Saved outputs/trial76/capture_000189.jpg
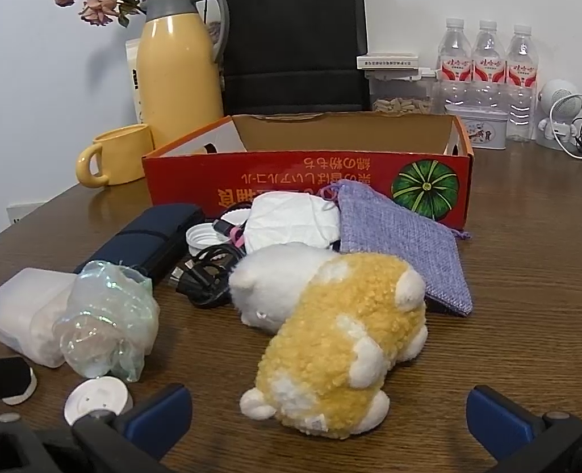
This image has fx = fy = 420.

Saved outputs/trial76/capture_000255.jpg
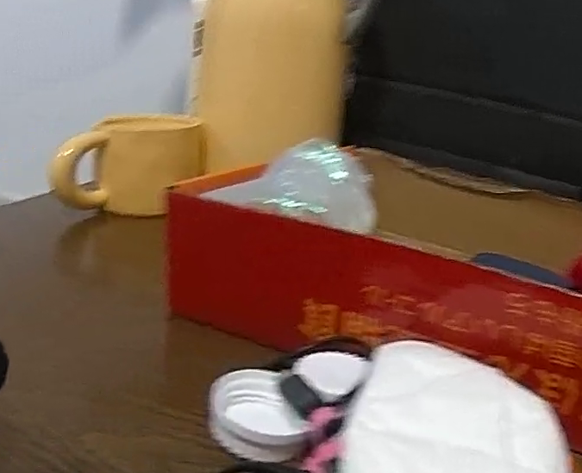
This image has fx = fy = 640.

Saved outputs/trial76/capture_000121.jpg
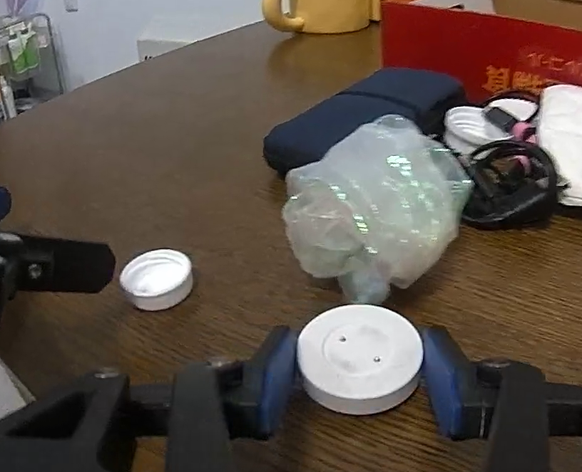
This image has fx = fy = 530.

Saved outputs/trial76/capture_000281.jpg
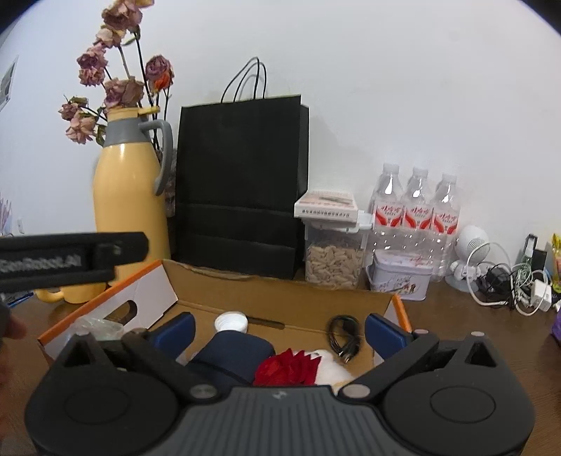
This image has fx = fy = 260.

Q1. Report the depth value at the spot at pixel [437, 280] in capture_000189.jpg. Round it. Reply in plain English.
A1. The camera's distance to the spot at pixel [437, 280] in capture_000189.jpg comes out to 26 centimetres.

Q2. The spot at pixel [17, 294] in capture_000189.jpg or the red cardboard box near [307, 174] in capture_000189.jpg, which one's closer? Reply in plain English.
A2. In the depth comparison of the red cardboard box near [307, 174] in capture_000189.jpg and the spot at pixel [17, 294] in capture_000189.jpg, the closer one is the spot at pixel [17, 294] in capture_000189.jpg.

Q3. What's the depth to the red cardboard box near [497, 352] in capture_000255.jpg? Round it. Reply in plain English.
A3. Looking through the camera, the red cardboard box near [497, 352] in capture_000255.jpg is about 26 centimetres away.

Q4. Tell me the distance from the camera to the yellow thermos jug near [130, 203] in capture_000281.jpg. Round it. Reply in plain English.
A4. The yellow thermos jug near [130, 203] in capture_000281.jpg is at a depth of 36 centimetres.

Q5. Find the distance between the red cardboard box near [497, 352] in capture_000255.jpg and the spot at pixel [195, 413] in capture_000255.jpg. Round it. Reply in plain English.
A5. The real-world distance between the red cardboard box near [497, 352] in capture_000255.jpg and the spot at pixel [195, 413] in capture_000255.jpg is approximately 13 centimetres.

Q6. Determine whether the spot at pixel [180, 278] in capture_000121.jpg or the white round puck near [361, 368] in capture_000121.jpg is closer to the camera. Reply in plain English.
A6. From the camera's viewpoint, the closer of the spot at pixel [180, 278] in capture_000121.jpg and the white round puck near [361, 368] in capture_000121.jpg is the white round puck near [361, 368] in capture_000121.jpg.

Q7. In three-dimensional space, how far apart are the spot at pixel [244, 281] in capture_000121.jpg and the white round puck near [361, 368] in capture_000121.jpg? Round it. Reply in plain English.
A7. From the spot at pixel [244, 281] in capture_000121.jpg to the white round puck near [361, 368] in capture_000121.jpg it is 9 centimetres.

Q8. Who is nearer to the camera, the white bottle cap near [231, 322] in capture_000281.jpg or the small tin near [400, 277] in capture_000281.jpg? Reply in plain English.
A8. Between the small tin near [400, 277] in capture_000281.jpg and the white bottle cap near [231, 322] in capture_000281.jpg, the nearer to the camera turns out to be the white bottle cap.

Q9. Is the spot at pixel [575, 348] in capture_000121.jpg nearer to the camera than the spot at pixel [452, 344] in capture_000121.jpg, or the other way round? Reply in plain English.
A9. Looking at the spot at pixel [452, 344] in capture_000121.jpg and the spot at pixel [575, 348] in capture_000121.jpg, the camera sits closer to the spot at pixel [452, 344] in capture_000121.jpg.

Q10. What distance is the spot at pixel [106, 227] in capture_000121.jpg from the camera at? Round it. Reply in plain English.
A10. Along the camera's viewing axis, the spot at pixel [106, 227] in capture_000121.jpg is 27 centimetres out.

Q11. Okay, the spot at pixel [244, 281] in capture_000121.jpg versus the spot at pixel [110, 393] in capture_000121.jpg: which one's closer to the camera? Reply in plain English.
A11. Of the spot at pixel [110, 393] in capture_000121.jpg and the spot at pixel [244, 281] in capture_000121.jpg, the one nearer the lens is the spot at pixel [110, 393] in capture_000121.jpg.

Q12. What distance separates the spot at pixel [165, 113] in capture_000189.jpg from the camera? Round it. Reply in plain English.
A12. The spot at pixel [165, 113] in capture_000189.jpg is at a depth of 64 centimetres.

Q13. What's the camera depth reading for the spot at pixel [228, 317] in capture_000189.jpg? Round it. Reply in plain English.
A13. Measured from the camera, the spot at pixel [228, 317] in capture_000189.jpg is 28 centimetres away.

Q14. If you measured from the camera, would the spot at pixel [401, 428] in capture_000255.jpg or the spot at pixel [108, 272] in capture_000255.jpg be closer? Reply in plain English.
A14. Checking the spot at pixel [401, 428] in capture_000255.jpg against the spot at pixel [108, 272] in capture_000255.jpg, the one with less depth is the spot at pixel [401, 428] in capture_000255.jpg.

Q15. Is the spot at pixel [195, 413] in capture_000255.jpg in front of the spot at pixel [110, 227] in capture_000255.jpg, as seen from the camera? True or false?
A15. True.

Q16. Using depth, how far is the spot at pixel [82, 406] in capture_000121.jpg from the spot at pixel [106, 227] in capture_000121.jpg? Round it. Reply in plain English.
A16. The 3D distance between the spot at pixel [82, 406] in capture_000121.jpg and the spot at pixel [106, 227] in capture_000121.jpg comes to 20 centimetres.

